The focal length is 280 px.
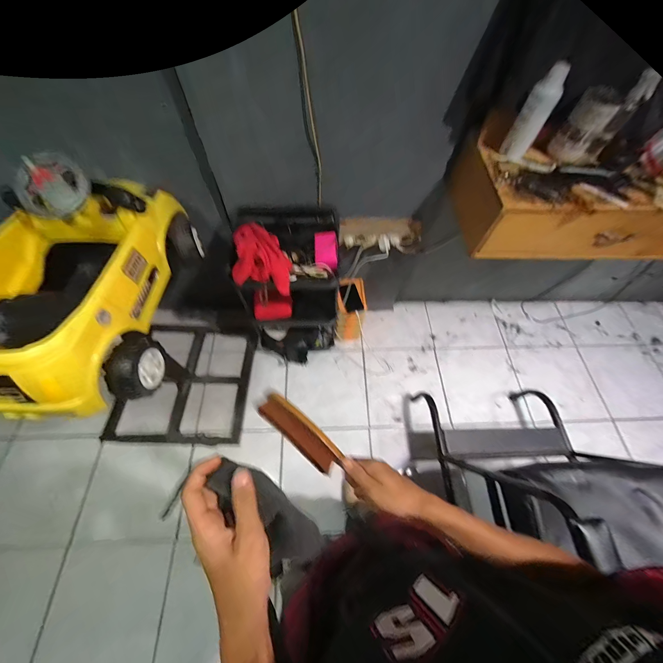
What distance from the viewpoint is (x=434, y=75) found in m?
0.761

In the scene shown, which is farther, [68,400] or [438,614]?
[68,400]

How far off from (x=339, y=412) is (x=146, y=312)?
914mm

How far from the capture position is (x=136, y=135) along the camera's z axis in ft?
2.808

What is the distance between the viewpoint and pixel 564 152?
0.742 metres

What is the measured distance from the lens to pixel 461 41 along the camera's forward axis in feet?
2.125

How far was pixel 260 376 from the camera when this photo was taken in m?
1.409

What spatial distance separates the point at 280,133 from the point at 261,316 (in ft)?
2.118

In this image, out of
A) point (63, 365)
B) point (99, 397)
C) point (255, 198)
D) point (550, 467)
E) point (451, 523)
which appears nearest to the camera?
point (451, 523)

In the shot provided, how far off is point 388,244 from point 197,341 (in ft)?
3.505

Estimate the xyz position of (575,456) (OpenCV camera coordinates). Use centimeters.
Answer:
(88.8, 45.4, 101.3)

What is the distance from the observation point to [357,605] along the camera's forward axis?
1.049 ft

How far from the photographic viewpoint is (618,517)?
2.172 feet

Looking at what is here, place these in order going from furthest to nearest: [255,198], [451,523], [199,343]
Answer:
[199,343], [255,198], [451,523]

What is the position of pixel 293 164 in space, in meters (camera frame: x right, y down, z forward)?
(-0.118, -0.516, 0.859)

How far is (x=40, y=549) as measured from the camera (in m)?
1.081

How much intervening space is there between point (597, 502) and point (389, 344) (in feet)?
3.222

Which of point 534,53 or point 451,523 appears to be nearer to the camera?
point 451,523

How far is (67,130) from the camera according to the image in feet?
2.524

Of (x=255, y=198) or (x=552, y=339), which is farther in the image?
(x=552, y=339)

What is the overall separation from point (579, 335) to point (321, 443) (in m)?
1.737

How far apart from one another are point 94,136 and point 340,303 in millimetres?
962

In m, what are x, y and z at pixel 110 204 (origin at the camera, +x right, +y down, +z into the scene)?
(-0.592, -0.341, 0.745)
